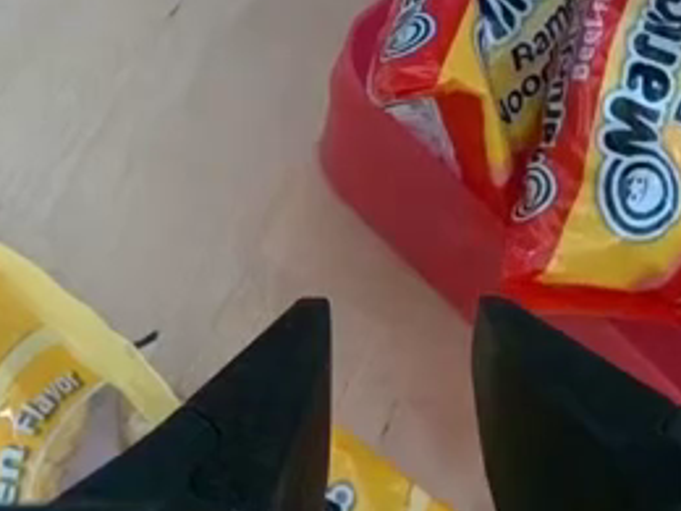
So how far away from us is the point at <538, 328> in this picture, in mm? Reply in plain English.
The range from the camera to the point at <538, 328> is 95 millimeters.
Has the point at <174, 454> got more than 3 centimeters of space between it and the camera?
Yes
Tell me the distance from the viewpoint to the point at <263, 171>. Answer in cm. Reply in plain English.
Measured from the camera, the point at <263, 171> is 27.4 centimeters away.
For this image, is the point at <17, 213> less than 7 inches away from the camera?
No
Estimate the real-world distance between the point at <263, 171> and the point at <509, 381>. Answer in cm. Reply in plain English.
Between the point at <263, 171> and the point at <509, 381>, the distance is 19.3 centimeters.
